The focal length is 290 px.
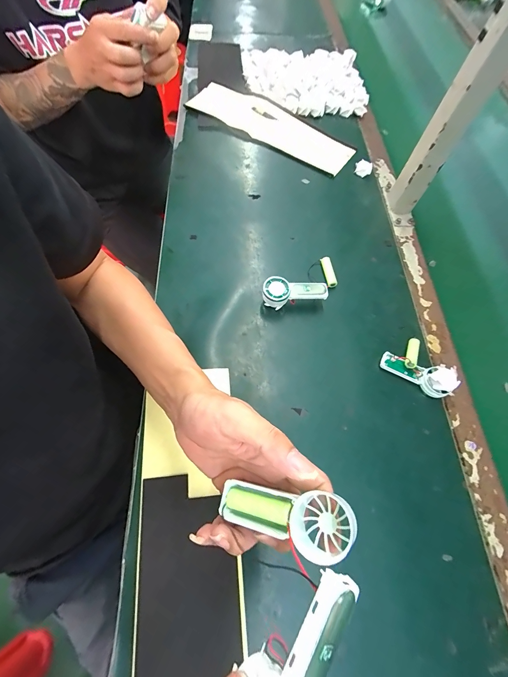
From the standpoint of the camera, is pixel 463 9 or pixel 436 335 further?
pixel 463 9

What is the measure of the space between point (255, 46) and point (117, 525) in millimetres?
1180

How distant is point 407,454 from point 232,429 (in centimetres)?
27.9

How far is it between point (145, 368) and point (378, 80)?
3.853ft

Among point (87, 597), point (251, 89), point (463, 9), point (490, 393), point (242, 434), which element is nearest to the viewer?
point (242, 434)

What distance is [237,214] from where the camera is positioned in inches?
21.37

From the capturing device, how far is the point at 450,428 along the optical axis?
0.38m

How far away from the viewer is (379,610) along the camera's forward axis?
0.30 meters

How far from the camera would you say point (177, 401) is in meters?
0.25

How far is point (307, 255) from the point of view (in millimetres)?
494

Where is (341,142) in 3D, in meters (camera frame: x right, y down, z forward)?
(0.192, -0.431, 0.636)

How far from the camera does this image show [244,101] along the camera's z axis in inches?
26.83

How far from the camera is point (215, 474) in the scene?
0.827 ft

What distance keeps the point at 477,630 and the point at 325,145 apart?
0.81 metres

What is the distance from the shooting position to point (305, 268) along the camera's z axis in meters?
0.48

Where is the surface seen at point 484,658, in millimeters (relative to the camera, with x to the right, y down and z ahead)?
(231, 320, 290)

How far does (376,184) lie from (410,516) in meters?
0.59

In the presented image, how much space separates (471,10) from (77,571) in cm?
188.0

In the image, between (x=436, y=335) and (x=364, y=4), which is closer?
(x=436, y=335)

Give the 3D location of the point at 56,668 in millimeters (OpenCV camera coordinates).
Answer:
(-586, 980, 858)

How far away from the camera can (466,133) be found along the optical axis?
744mm

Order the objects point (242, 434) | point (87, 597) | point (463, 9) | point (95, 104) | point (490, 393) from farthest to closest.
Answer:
point (463, 9) > point (95, 104) > point (490, 393) > point (87, 597) > point (242, 434)

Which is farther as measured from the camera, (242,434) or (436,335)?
(436,335)
